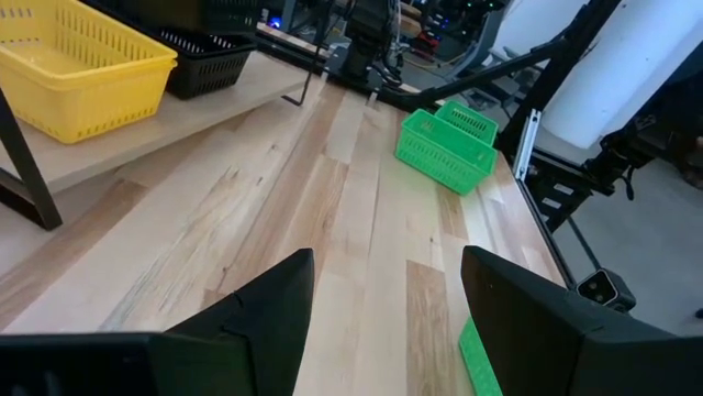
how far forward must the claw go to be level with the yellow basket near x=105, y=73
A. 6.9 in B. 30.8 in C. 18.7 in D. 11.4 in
A.
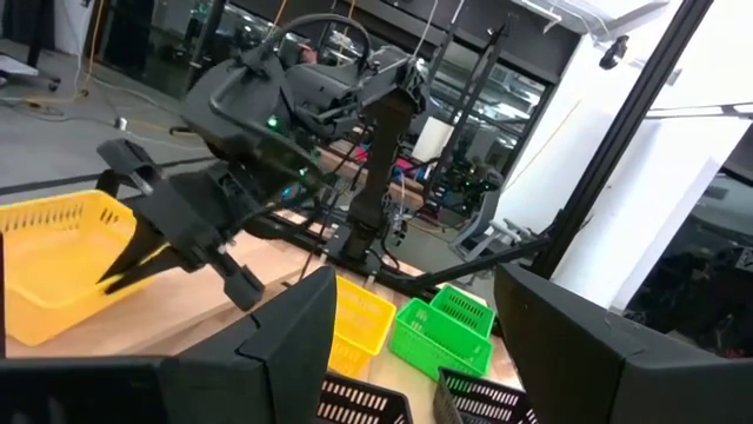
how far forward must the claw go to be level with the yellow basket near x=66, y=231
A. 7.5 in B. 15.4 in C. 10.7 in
C.
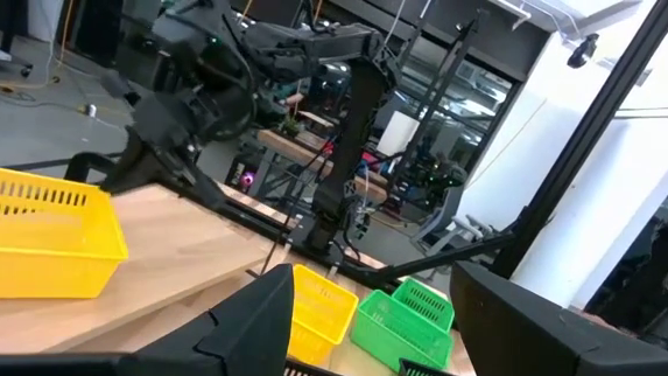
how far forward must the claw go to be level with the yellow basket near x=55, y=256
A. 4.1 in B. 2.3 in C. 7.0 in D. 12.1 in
C.
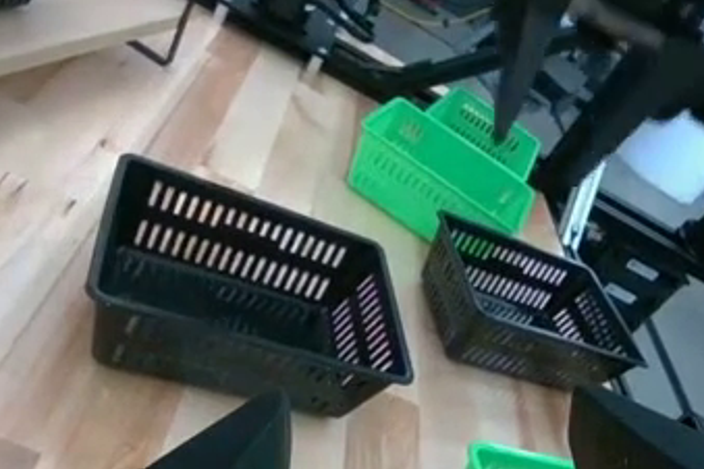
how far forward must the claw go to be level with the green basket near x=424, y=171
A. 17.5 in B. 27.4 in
A.
